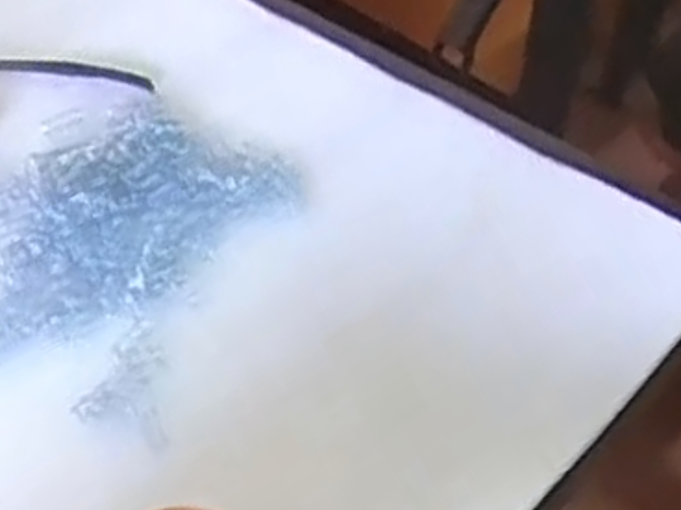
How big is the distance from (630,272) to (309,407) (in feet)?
0.411

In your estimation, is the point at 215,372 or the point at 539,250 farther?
the point at 539,250

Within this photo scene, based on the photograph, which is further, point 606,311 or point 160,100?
point 160,100

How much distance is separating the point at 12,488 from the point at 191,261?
10.6 centimetres

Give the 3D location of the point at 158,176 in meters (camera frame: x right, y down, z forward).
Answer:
(-0.068, -0.030, 0.461)

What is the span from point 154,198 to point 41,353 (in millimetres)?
79

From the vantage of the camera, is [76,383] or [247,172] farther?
[247,172]

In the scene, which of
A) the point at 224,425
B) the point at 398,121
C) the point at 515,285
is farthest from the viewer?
the point at 398,121

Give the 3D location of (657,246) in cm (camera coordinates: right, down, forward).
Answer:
(11.4, -0.3, 43.3)

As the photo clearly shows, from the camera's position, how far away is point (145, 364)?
15.73 inches

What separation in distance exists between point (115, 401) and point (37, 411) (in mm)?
23

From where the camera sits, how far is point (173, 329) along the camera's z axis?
16.30 inches

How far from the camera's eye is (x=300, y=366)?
16.31 inches

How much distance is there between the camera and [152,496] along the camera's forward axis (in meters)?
0.369

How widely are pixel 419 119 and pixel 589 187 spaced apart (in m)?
0.079

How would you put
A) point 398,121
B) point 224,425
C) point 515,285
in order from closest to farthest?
1. point 224,425
2. point 515,285
3. point 398,121

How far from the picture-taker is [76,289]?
0.422 meters

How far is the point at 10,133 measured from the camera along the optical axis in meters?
0.482

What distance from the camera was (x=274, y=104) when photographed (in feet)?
1.648

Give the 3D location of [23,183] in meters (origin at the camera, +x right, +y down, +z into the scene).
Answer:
(-0.117, -0.026, 0.456)

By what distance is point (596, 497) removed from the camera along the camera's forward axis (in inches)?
43.19

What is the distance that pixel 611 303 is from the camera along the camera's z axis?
427 millimetres

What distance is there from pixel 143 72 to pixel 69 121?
45 mm
